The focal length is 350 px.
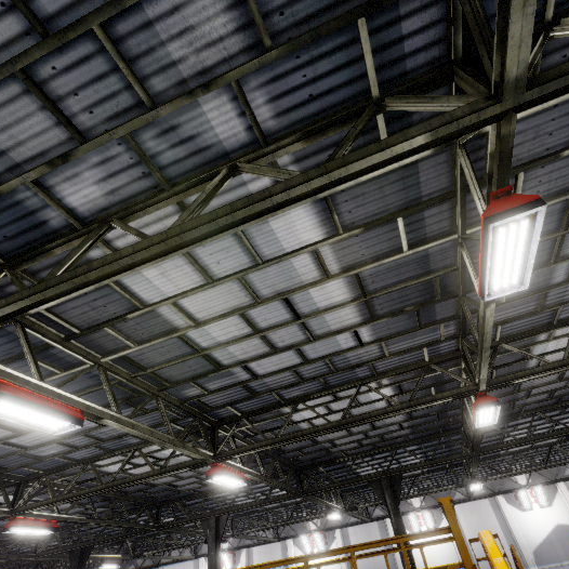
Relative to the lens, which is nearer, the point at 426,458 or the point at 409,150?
the point at 409,150

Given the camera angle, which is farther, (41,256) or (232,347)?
(232,347)

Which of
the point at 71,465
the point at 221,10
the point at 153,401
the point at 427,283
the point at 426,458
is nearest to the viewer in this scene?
the point at 221,10

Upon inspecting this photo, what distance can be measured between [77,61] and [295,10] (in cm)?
225

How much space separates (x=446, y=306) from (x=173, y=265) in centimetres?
585

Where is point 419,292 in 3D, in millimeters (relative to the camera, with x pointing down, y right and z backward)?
(155, 2812, -7181)

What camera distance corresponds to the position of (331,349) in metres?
8.56

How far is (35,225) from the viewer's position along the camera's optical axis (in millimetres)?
4834

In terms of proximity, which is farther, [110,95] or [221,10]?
[110,95]

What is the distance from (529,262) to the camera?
4355mm

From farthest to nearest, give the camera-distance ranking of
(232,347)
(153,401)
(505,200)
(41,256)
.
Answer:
(153,401)
(232,347)
(41,256)
(505,200)

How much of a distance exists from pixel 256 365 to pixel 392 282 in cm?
392

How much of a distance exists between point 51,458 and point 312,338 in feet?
32.3

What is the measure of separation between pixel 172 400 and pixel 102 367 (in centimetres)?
244

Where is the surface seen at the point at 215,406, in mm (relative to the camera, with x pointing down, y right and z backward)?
(3488, -1968, -10203)

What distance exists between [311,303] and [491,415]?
617cm

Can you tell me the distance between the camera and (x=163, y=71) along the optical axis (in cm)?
357

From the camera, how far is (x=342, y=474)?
18942 millimetres

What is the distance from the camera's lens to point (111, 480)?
11.2m

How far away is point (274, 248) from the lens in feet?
18.7

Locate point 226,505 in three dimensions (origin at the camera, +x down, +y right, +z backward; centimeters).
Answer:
(1303, -339, -2119)

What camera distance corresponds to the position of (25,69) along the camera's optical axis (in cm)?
342

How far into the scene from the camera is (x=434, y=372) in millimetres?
10250
